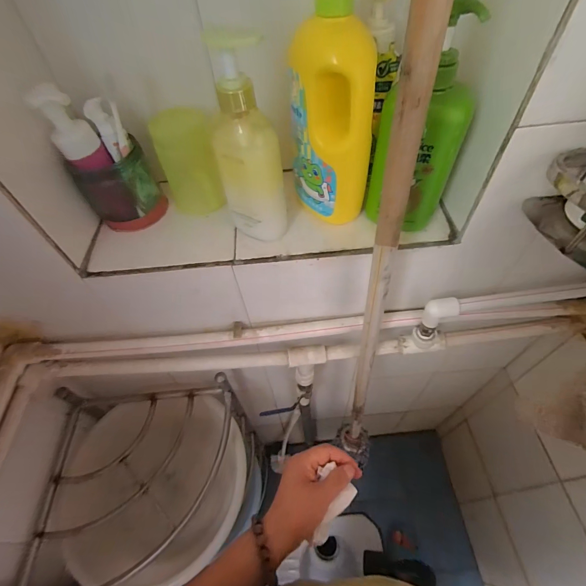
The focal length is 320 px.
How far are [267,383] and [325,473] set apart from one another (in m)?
0.419

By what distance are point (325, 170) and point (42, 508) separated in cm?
69.7

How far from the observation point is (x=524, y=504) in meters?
0.774

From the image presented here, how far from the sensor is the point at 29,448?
51.4cm

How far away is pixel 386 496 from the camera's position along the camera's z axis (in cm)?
113.7

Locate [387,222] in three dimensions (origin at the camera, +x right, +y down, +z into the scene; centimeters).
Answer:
(9.0, -6.8, 30.9)

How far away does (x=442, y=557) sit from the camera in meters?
1.019

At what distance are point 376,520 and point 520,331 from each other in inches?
36.23

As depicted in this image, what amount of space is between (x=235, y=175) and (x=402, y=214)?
19.0 cm

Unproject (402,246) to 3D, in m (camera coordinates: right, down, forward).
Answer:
(0.145, -0.061, 0.428)

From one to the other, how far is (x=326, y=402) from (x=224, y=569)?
0.608 m

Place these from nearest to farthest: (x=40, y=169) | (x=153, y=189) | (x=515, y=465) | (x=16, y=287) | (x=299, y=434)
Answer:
(x=40, y=169)
(x=153, y=189)
(x=16, y=287)
(x=515, y=465)
(x=299, y=434)

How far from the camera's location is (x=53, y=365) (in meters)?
0.524

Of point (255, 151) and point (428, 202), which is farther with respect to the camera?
point (428, 202)

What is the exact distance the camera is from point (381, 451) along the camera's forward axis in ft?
3.927

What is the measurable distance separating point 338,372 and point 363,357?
0.226 m

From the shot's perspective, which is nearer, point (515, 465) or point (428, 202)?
point (428, 202)

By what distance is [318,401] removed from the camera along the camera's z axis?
891 mm

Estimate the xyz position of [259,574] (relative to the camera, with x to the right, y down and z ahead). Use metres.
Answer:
(-0.031, 0.265, 0.304)

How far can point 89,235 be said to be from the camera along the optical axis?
1.478ft

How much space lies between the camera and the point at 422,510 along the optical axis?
1089mm

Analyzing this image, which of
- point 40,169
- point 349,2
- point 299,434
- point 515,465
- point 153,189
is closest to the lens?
point 349,2

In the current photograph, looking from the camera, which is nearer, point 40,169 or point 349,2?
point 349,2
